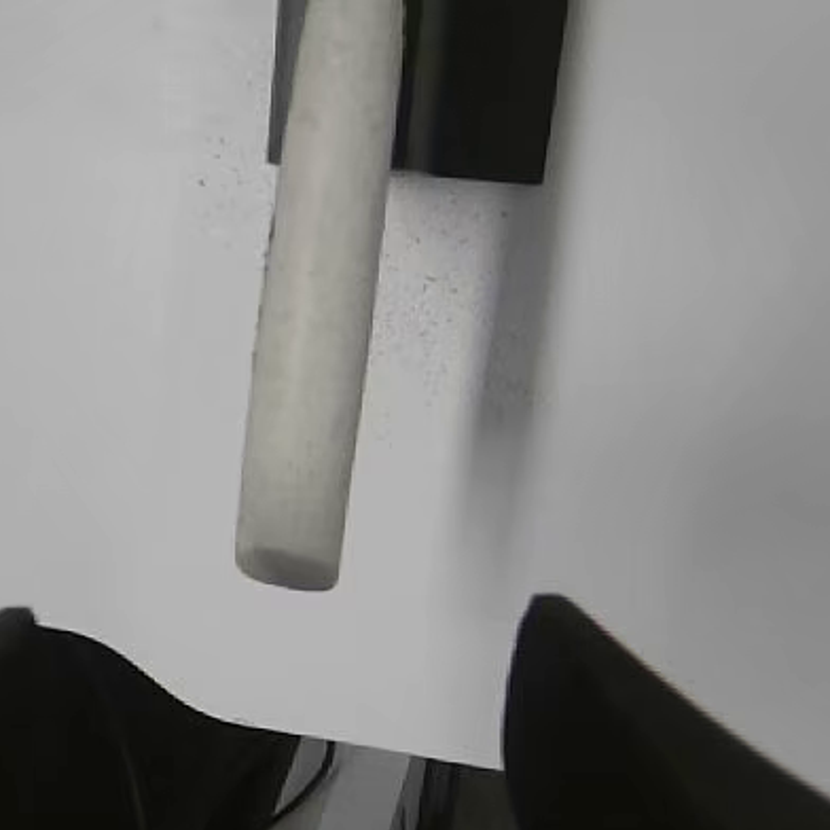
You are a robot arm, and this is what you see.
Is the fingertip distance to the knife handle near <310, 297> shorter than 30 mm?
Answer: no
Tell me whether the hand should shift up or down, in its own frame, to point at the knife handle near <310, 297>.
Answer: up
